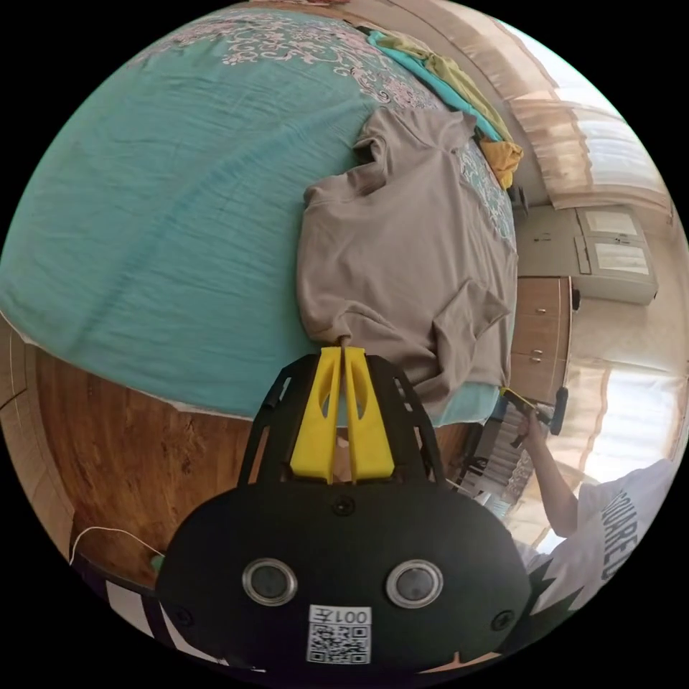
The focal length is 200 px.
Question: How far is pixel [209, 454] from me, looking through this camera?
A. 13.1 cm
B. 58.2 cm
C. 27.7 cm
Answer: B

Question: Looking at this photo, what's the depth of pixel [500, 293]?
A. 43.7 cm
B. 16.8 cm
C. 70.5 cm
D. 27.1 cm
Answer: A

Question: Work out whether pixel [303, 208] or pixel [491, 258] is the more distant one.
A. pixel [491, 258]
B. pixel [303, 208]
Answer: A

Question: Give me the depth of pixel [491, 217].
A. 14.4 cm
B. 29.5 cm
C. 42.3 cm
D. 20.6 cm
Answer: C

Question: How far off is pixel [500, 293] from pixel [491, 217]?
A. 36.0 cm
B. 55.9 cm
C. 23.1 cm
Answer: C

Question: Along the viewing direction, how far away is pixel [438, 320]?
A. 27.3 cm
B. 15.4 cm
Answer: A

Question: What is the distance between the camera and pixel [171, 301]?
A. 3.2 cm
B. 11.4 cm
C. 4.8 cm
D. 7.4 cm
Answer: B

